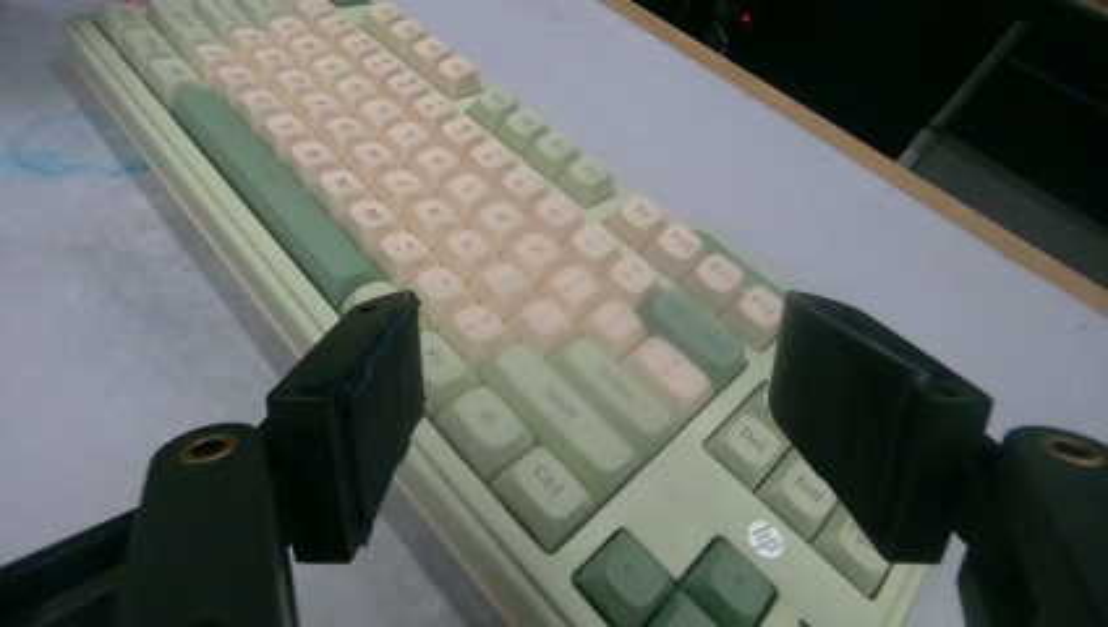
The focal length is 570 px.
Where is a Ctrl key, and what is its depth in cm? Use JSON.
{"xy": [547, 502], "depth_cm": 14.0}
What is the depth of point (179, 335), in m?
0.176
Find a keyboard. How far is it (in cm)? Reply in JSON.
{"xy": [612, 489], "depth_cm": 15.1}
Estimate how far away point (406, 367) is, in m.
0.090
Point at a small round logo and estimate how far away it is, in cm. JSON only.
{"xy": [764, 534], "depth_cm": 15.4}
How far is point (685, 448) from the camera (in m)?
0.166
